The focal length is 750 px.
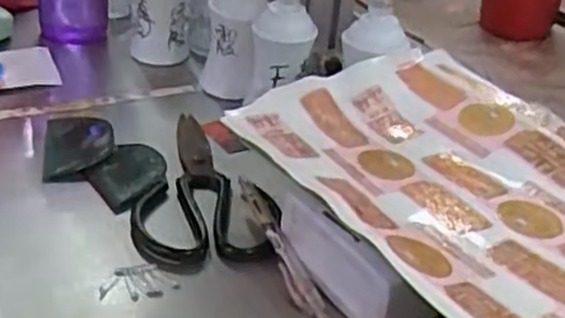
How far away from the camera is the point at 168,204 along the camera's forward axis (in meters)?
0.552

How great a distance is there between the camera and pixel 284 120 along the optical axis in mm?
547

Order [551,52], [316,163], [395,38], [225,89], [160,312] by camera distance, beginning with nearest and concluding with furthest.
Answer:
[160,312]
[316,163]
[395,38]
[225,89]
[551,52]

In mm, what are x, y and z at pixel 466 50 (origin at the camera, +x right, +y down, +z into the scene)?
(181, -107, 750)

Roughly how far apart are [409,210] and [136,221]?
0.182 m

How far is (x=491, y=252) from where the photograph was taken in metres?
0.449

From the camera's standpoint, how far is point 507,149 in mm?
548

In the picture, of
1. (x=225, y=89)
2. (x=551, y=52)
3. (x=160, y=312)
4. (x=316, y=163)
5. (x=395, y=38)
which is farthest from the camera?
(x=551, y=52)

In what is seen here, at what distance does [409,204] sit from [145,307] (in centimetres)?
18.1

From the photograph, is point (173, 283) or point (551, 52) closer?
point (173, 283)

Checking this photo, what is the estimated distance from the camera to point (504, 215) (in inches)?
19.24

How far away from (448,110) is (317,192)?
0.566ft

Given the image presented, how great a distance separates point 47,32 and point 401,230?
1.516 feet

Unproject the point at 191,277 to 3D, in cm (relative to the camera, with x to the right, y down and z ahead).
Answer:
(-5.9, 7.7, 48.3)

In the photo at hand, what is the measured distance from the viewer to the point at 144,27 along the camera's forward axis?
71.5 centimetres

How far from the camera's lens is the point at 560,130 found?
1.845 feet

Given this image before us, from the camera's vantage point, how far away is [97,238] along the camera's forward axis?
49.8cm

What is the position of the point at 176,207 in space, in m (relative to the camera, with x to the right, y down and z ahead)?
(-0.079, 0.036, 0.550)

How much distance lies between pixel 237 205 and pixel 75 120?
6.38 inches

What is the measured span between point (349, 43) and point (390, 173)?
15.2 cm

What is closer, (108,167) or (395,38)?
(108,167)

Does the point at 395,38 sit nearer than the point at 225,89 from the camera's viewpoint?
Yes

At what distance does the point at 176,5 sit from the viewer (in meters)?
0.695
